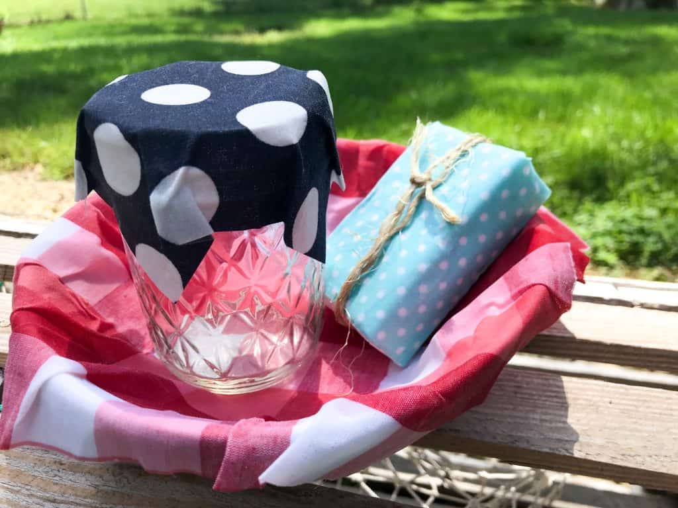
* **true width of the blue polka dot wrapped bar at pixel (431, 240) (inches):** 2.1
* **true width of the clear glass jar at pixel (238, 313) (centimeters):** 7.0
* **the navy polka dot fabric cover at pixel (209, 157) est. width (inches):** 3.3
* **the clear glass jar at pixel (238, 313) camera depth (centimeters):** 40.1
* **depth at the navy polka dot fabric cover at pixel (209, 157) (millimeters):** 314
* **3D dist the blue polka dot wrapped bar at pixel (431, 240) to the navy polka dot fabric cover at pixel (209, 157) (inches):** 4.5
